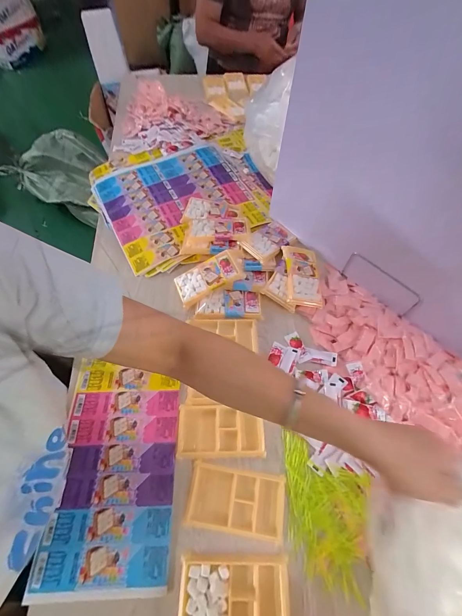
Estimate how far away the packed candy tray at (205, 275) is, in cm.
53.7
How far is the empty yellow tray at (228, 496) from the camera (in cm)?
38.2
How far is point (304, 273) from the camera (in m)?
0.540
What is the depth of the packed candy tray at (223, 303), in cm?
53.2
